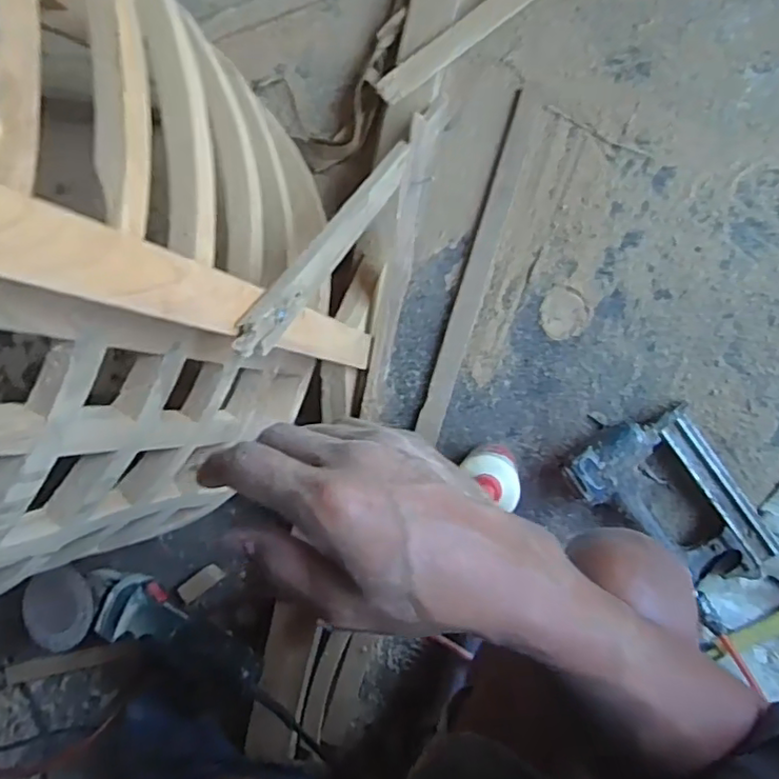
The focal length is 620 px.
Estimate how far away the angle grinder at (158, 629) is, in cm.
75.1
